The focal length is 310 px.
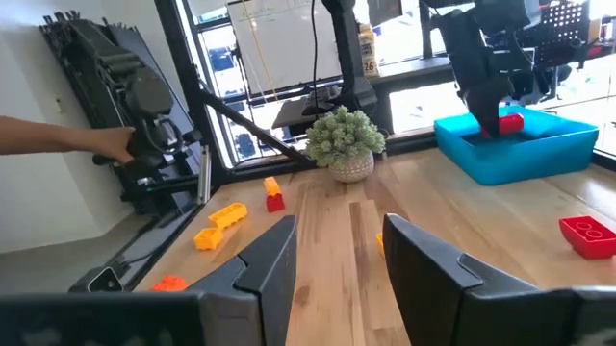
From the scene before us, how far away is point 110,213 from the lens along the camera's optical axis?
287.2cm

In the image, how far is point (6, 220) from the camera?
8.241 feet

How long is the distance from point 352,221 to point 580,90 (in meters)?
3.306

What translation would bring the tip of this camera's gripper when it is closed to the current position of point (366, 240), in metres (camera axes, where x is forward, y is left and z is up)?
(0.326, -0.064, -0.073)

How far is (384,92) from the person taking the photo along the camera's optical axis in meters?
1.093

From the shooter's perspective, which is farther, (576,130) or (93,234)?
(93,234)

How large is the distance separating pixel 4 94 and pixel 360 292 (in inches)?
118.88

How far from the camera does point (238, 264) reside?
0.229 feet

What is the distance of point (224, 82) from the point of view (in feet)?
10.879

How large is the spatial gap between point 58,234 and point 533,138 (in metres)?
3.336

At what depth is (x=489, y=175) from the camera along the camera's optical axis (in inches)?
19.75

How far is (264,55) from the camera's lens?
310.1 centimetres

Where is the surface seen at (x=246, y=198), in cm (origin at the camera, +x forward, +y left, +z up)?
(66.9, 14.1, -5.1)

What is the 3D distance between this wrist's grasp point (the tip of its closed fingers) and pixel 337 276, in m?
0.288

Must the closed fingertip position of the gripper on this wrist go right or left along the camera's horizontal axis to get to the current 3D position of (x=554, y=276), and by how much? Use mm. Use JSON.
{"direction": "right", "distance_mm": 232}

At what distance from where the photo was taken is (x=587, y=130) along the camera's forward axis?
497mm

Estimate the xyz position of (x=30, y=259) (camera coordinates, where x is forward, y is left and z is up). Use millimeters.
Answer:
(2535, 2311, -691)

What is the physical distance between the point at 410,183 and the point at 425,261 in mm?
530

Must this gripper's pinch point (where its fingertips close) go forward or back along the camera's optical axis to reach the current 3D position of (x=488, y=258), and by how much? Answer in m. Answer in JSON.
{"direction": "forward", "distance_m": 0.246}

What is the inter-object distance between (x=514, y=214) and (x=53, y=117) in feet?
10.013

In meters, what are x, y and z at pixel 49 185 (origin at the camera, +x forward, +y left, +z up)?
(2.493, 2.119, -0.091)

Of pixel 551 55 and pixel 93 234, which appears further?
pixel 93 234

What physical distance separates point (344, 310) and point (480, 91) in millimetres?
403

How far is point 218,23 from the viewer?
3102 mm

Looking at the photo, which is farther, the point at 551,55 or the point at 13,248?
the point at 13,248

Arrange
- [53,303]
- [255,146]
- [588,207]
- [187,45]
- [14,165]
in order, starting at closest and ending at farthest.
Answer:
[53,303], [588,207], [187,45], [255,146], [14,165]

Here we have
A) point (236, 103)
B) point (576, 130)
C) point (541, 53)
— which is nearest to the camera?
point (576, 130)
